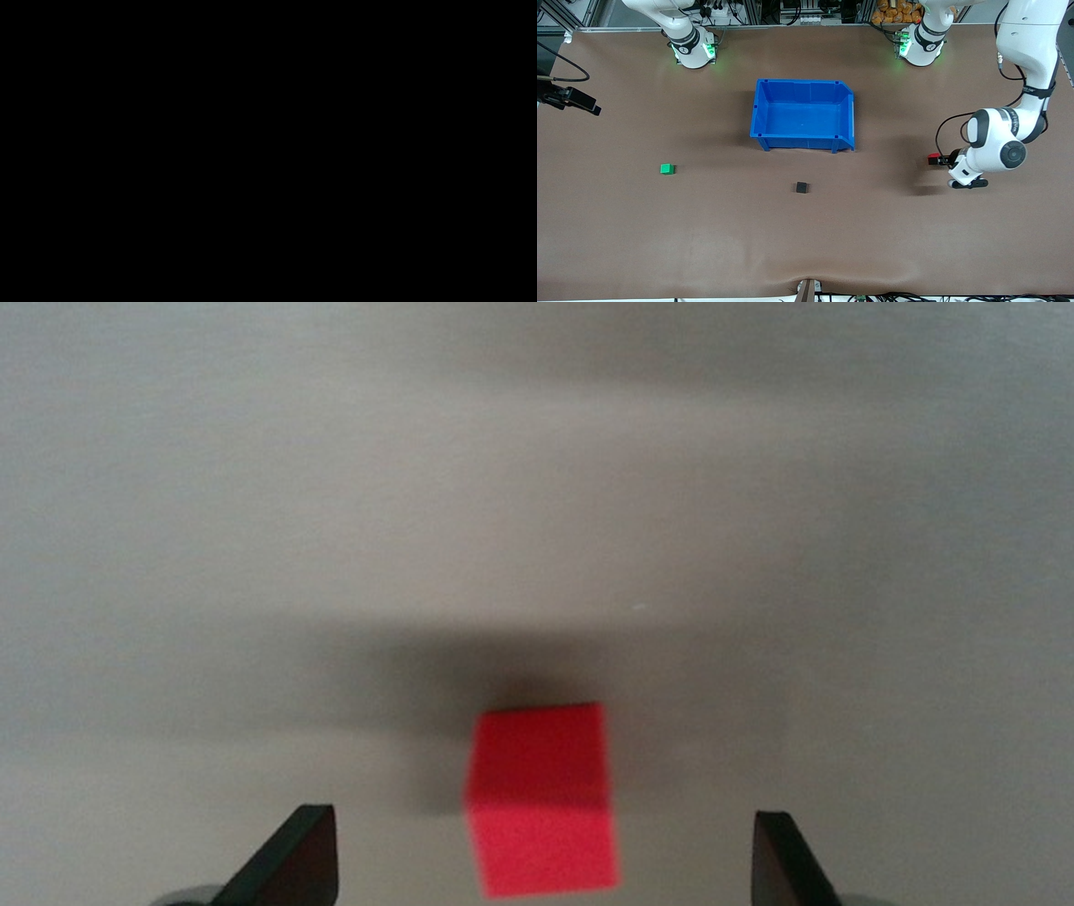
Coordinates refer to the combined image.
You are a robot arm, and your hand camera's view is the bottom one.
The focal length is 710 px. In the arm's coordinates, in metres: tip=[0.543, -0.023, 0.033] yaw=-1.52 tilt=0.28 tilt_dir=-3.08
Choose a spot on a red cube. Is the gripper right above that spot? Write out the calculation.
Red cube: pixel (540, 798)
Going straight down, the gripper lands at: (547, 842)
Gap right in the picture ≈ 0.000 m
Gap up in the picture ≈ 0.012 m
Picture right, in the arm's axes = (cos(yaw), sin(yaw)) = (cos(-1.52), sin(-1.52)) = (0.051, -0.999)
Picture up, in the arm's axes = (-sin(yaw), cos(yaw)) = (0.999, 0.051)
Move = gap right * picture right + gap up * picture up = 0.000 * (0.051, -0.999) + 0.012 * (0.999, 0.051) = (0.012, 0.001) m
Target = tip + move = (0.543, -0.023) + (0.012, 0.001) = (0.555, -0.022) m
Distance to move = sqrt(0.012^2 + 0.001^2) = 0.012 m
Lined up (within 0.02 m)? 0.012 < 0.02, so yes
